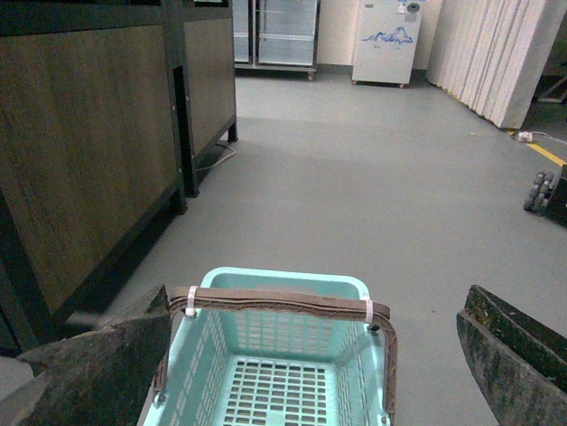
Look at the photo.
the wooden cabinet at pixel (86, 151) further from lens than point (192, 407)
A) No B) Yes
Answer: B
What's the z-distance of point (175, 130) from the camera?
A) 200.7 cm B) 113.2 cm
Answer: B
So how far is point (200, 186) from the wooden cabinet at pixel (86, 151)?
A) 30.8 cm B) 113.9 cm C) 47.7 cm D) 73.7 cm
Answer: D
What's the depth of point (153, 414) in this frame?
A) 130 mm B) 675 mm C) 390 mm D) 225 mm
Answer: C
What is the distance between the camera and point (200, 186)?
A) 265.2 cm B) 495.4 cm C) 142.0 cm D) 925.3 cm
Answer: C
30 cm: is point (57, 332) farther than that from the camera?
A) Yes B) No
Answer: A
